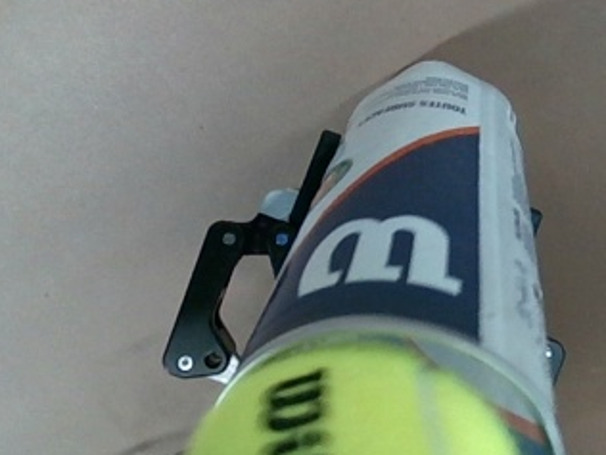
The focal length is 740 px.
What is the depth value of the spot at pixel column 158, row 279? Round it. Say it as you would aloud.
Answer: sixteen inches
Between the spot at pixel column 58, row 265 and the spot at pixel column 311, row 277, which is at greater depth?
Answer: the spot at pixel column 58, row 265
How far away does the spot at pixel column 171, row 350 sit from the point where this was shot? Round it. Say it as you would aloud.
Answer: eleven inches
